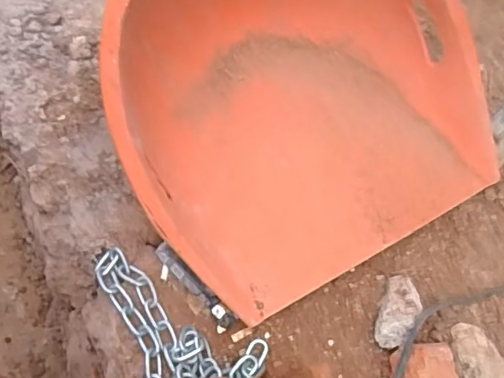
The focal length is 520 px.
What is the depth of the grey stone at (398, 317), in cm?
59.8
